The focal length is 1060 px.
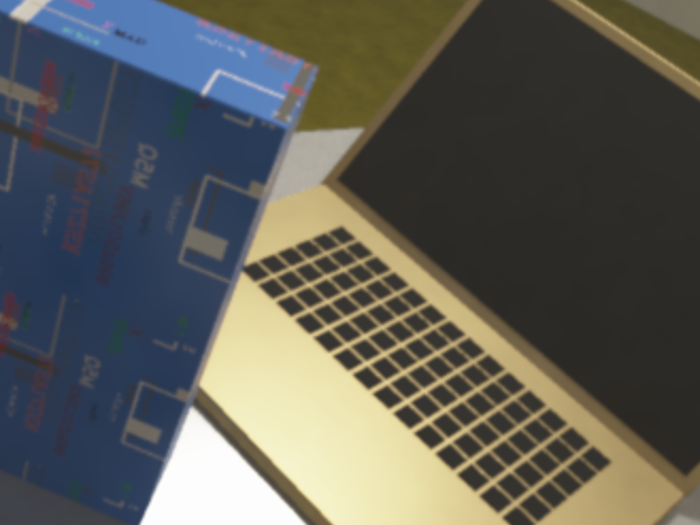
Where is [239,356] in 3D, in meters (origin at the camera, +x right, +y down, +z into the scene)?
(-0.072, 0.061, 0.682)

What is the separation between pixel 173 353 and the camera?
488 millimetres

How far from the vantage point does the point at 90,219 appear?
45.2cm

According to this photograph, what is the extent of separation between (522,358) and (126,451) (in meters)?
0.34

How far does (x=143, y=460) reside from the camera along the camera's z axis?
0.54 m

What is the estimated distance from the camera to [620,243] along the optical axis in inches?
30.50

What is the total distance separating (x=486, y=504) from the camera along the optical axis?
66.0 cm

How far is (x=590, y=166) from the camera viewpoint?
79.1cm

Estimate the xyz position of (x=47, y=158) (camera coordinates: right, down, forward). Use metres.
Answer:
(-0.127, -0.044, 0.438)

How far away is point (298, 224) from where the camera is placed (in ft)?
2.66

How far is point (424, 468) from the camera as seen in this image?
665 millimetres

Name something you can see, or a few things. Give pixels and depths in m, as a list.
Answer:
- box (30,198): 0.452 m
